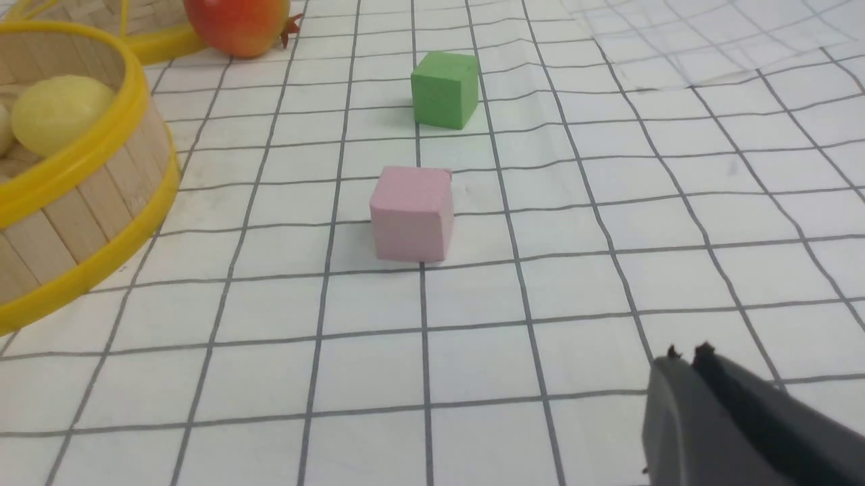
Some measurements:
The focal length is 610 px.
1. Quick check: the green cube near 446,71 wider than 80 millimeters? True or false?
false
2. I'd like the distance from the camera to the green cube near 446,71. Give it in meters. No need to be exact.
about 0.38 meters
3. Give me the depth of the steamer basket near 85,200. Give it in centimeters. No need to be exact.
about 29 centimeters
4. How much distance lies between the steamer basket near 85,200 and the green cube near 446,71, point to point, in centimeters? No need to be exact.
about 21 centimeters
